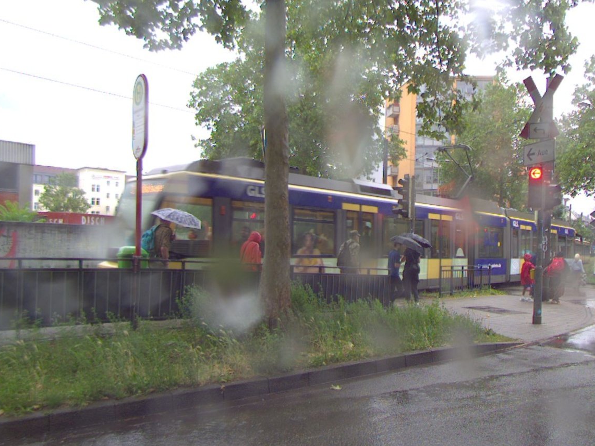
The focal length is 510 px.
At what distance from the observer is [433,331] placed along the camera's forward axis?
785 centimetres

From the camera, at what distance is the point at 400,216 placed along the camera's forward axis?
14.3 metres

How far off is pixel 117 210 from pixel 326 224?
536 cm

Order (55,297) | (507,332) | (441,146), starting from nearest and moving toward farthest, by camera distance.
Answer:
(55,297) → (507,332) → (441,146)

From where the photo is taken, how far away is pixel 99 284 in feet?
23.8

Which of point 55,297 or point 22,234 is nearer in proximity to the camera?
point 55,297

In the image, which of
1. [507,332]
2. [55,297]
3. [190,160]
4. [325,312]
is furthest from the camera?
[190,160]

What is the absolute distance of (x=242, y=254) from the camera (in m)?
10.4

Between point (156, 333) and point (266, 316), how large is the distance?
1458 mm

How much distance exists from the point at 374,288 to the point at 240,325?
4.76m

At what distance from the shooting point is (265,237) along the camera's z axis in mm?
7082

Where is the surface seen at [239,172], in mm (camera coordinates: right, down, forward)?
(-1297, -1098, 12027)

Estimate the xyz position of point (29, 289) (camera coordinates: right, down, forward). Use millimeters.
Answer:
(-3340, 815, 6723)

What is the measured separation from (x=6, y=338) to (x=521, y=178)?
9.39 metres

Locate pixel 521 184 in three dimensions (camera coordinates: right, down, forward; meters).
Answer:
(4.74, -0.80, 10.54)

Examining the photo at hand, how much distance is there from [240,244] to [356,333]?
384cm

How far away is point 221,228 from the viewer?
37.6ft

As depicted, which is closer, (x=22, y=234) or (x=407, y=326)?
(x=407, y=326)

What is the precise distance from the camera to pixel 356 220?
14.6 metres

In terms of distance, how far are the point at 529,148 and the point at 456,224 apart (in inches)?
311

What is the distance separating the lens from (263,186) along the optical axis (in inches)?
283

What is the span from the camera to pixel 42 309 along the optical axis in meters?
6.86

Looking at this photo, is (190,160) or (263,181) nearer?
(263,181)
